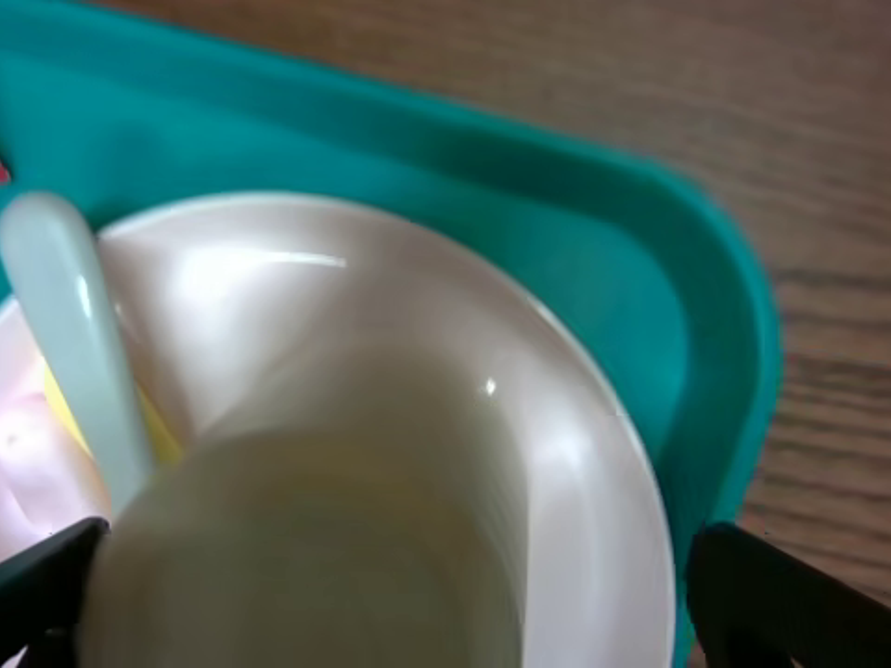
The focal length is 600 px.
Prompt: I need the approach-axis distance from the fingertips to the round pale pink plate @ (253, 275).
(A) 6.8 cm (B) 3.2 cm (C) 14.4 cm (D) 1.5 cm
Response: A

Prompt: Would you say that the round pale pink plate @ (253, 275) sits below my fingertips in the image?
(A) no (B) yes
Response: A

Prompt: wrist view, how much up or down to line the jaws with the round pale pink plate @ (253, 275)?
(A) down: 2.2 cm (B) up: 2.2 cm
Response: B

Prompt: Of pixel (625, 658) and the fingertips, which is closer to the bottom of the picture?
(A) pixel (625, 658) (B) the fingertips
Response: A

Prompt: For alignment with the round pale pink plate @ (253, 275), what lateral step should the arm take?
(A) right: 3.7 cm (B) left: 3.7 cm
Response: B

